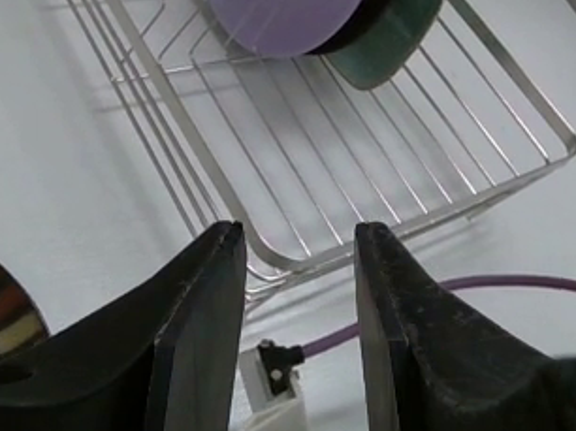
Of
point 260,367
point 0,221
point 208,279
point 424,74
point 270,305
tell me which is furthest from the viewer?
point 424,74

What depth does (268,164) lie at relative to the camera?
0.573 meters

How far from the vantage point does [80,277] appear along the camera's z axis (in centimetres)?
46.7

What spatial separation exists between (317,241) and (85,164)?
174mm

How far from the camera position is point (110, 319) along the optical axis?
0.096 meters

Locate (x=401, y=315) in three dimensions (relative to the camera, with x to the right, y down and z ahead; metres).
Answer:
(0.014, 0.012, 0.094)

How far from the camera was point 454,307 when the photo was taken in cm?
9.6

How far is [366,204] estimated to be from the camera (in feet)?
1.932

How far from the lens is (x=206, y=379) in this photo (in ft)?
0.339

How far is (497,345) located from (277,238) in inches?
17.95

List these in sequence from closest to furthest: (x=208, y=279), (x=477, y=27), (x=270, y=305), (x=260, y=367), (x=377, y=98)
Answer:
(x=208, y=279) → (x=260, y=367) → (x=270, y=305) → (x=477, y=27) → (x=377, y=98)

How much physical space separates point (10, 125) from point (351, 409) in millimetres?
297

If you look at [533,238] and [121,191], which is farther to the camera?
[533,238]

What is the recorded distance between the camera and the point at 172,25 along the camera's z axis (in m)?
0.617

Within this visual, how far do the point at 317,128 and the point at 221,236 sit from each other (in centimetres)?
48.9

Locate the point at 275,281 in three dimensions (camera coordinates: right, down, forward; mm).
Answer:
(-8, 42, 490)

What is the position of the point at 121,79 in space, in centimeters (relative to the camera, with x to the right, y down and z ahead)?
(-12.6, -10.3, 55.7)

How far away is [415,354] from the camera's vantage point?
0.081 metres

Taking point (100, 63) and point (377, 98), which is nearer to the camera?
point (100, 63)

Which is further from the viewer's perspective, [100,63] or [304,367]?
[100,63]

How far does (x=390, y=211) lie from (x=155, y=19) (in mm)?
251

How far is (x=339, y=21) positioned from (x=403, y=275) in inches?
17.93

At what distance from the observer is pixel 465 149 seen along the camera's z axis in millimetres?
670
